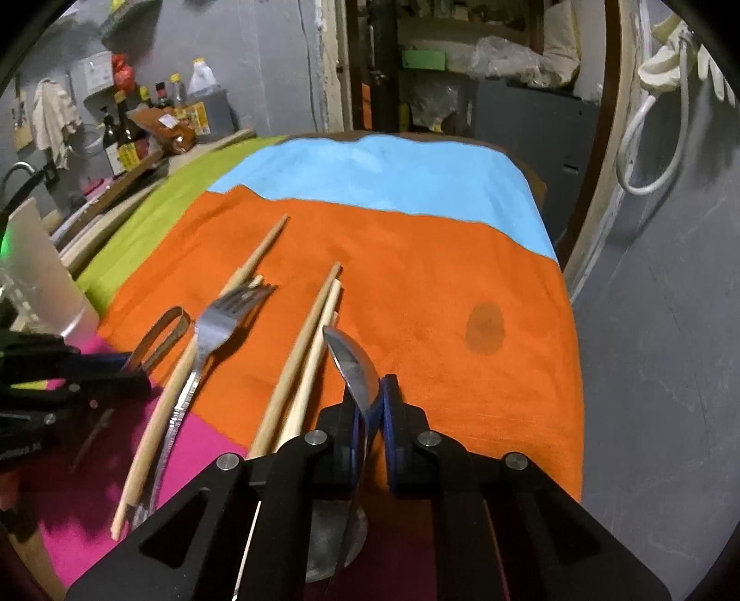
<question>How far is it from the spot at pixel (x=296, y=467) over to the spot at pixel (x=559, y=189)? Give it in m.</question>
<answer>My estimate is 1.176 m.</answer>
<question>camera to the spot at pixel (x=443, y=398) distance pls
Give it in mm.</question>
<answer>Around 119 mm.</answer>
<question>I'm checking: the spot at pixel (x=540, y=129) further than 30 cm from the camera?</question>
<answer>Yep</answer>
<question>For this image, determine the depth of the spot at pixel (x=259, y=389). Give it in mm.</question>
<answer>Maybe 126 mm.</answer>
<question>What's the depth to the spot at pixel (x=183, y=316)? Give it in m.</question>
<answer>Depth: 0.153 m.</answer>
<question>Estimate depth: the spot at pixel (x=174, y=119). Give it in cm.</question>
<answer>Close to 50.7 cm.</answer>
